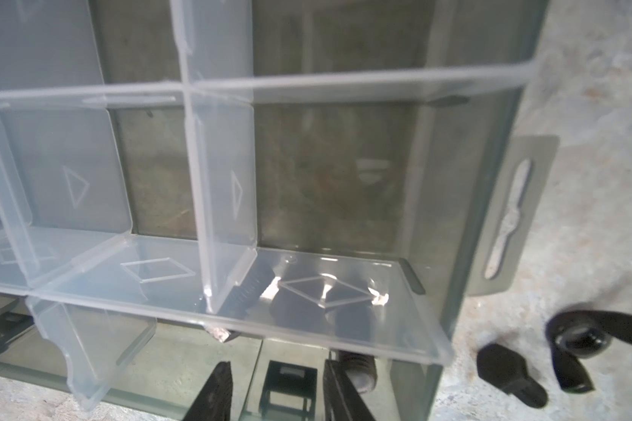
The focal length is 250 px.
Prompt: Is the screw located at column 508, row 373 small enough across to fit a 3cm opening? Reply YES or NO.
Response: YES

